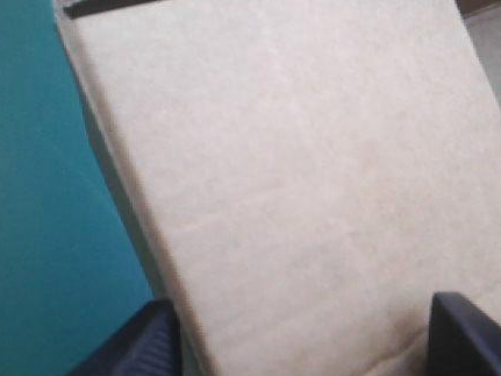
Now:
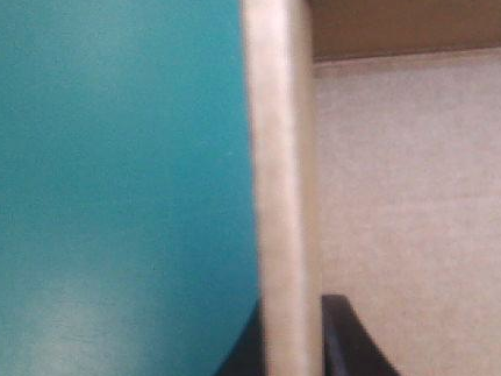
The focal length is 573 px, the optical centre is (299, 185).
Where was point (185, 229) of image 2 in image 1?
[45, 311]
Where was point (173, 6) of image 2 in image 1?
[4, 135]
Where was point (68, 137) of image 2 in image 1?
out of view
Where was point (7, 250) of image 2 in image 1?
out of view
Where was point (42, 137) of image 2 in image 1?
out of view
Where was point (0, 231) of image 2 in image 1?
out of view
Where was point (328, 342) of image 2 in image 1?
on the gripper
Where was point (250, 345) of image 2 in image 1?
on the gripper
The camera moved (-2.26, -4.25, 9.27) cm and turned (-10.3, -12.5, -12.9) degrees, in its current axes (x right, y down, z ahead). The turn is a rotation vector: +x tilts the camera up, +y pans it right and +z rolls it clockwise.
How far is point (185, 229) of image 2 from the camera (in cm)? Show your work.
In image 1: (45, 311)
Lens distortion: small
Without the rotation = (45, 311) rotated by (10.3, 12.5, 12.9) degrees = (177, 160)
Shift in y = 160 - 229 = -69 px
Pixels from centre = 160 - 185 = -25 px
Depth = (focal length · move down - pixels from centre · move ahead) / shift = (573 · (-4.25) - (-25) · 9.27) / (-69) = (-2435.25 - (-231.75)) / (-69) = -2203.5 / (-69) = 31.9 cm
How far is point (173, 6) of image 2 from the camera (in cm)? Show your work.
In image 1: (4, 135)
Lens distortion: small
Without the rotation = (4, 135) rotated by (10.3, 12.5, 12.9) degrees = (168, -12)
Shift in y = -12 - 6 = -18 px
Pixels from centre = -12 - 185 = -197 px
Depth = (focal length · move down - pixels from centre · move ahead) / shift = (573 · (-4.25) - (-197) · 9.27) / (-18) = (-2435.25 - (-1826.19)) / (-18) = -609.06 / (-18) = 33.8 cm
